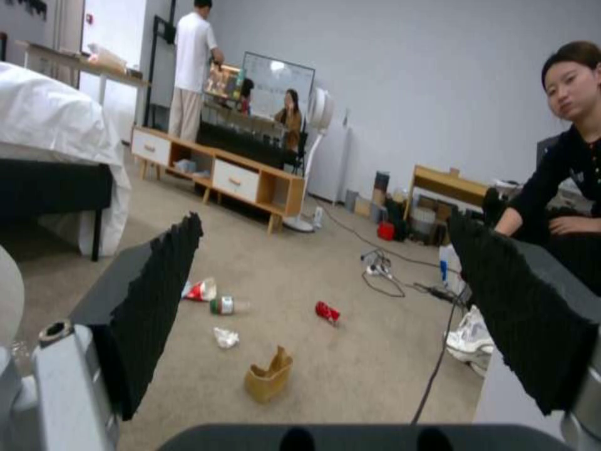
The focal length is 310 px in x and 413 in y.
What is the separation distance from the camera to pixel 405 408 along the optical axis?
108.7 cm

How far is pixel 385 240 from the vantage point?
376.3 cm

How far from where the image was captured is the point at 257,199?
2613 mm

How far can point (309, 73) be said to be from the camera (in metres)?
5.50

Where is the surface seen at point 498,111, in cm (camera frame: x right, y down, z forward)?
(316.5, -135.1, 481.3)

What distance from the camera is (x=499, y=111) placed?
481.0cm

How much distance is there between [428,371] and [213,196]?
7.794ft

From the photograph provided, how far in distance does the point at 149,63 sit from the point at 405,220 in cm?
417.2

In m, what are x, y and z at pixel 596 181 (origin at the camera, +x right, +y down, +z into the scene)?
(1.266, -0.137, 1.291)

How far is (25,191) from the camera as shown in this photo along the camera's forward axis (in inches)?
42.25

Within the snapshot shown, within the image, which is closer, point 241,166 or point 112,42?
point 241,166

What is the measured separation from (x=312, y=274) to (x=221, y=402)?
1.17 meters

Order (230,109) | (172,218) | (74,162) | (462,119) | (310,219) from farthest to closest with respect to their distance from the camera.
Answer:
(462,119) > (230,109) > (310,219) > (172,218) > (74,162)

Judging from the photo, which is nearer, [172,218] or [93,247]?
[93,247]

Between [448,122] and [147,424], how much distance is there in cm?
537.5

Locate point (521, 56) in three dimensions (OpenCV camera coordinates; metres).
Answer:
(3.441, -1.955, 4.685)

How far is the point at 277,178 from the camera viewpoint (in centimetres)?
275.0

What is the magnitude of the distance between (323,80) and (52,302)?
5098 mm

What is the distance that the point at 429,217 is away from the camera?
419.9 centimetres

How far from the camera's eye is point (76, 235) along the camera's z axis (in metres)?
1.43

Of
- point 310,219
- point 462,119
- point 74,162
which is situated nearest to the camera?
point 74,162

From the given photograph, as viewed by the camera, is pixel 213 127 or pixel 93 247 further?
pixel 213 127

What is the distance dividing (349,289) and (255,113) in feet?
9.06
